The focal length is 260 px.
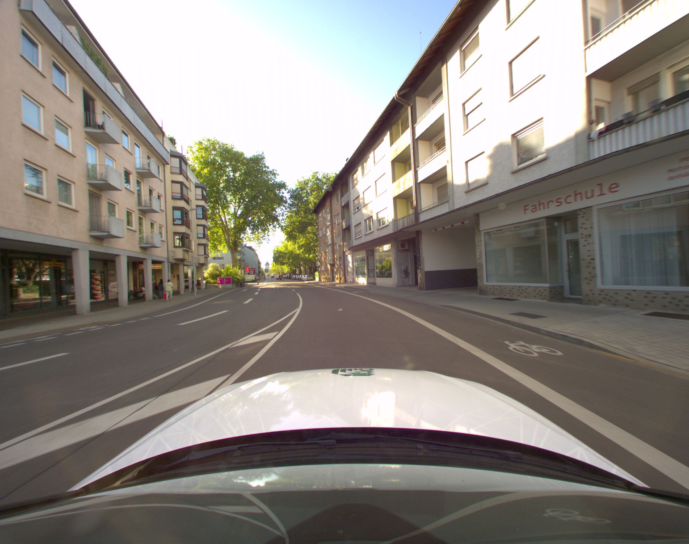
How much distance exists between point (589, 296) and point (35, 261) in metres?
28.0

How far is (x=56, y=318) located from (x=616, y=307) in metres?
20.5

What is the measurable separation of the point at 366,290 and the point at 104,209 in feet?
55.8

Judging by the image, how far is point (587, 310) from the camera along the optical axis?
6919 mm

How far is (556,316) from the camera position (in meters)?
6.65

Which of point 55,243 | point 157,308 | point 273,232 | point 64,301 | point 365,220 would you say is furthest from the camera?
point 273,232

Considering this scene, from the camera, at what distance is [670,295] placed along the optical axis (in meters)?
6.33

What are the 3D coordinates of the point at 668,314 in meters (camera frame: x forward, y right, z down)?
(5.85, 7.25, 1.00)

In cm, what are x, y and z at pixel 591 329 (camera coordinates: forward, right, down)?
(529, 498, 120)

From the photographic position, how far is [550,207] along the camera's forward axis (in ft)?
28.8

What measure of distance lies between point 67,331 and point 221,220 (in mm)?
50896

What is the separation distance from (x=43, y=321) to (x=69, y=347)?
7.85 metres

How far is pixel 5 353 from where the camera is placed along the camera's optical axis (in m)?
5.78

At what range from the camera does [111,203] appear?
53.7 ft

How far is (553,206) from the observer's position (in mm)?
8678

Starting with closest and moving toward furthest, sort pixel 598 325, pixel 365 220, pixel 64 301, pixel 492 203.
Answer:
pixel 598 325 < pixel 492 203 < pixel 64 301 < pixel 365 220

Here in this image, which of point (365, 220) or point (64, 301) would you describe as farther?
point (365, 220)

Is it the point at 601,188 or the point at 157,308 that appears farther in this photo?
the point at 157,308

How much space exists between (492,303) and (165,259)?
27.2 metres

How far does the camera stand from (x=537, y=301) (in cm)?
863

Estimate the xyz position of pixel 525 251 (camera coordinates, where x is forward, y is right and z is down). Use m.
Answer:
(12.44, 8.49, -0.92)

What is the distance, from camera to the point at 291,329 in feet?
21.9
